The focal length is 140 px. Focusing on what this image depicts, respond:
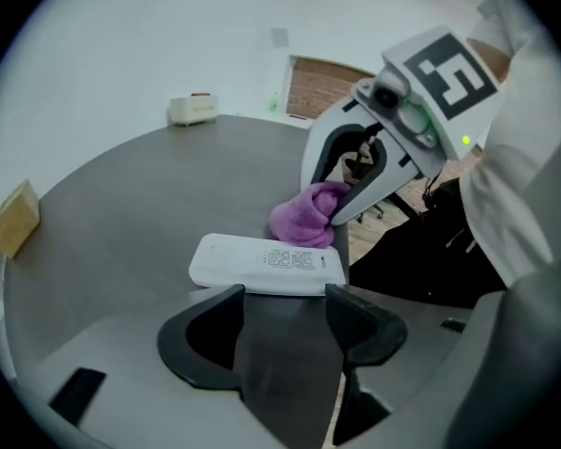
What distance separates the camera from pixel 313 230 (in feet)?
0.405

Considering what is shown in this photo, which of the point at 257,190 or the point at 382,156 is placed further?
the point at 257,190

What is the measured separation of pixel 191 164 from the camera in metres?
0.246

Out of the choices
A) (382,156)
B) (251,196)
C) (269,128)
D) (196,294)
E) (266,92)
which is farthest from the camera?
(266,92)

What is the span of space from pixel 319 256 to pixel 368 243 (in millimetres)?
1240

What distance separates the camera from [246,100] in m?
0.905

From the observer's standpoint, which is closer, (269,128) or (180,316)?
(180,316)

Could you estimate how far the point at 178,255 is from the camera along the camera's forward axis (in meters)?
0.124

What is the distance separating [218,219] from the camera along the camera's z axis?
16.3 cm

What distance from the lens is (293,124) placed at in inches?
31.28

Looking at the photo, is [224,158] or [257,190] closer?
[257,190]

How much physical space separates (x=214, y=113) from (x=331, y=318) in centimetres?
83.5

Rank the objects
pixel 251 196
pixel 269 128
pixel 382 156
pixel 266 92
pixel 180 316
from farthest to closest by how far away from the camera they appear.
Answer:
1. pixel 266 92
2. pixel 269 128
3. pixel 251 196
4. pixel 382 156
5. pixel 180 316

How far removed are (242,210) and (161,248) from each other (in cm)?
10.4

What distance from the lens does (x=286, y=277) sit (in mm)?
108

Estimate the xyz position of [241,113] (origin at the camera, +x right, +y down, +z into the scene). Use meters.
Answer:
(-0.300, -0.843, 0.888)

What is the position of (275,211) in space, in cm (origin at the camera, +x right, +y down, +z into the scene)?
(-0.5, -1.2, 13.6)

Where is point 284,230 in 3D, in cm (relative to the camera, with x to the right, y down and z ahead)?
(0.3, 0.6, 12.9)

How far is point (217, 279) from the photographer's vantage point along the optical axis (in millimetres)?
106

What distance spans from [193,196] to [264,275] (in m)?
0.156

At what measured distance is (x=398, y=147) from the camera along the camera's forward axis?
87 millimetres

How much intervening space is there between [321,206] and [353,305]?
0.080 meters

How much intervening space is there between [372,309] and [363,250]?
1.220 meters
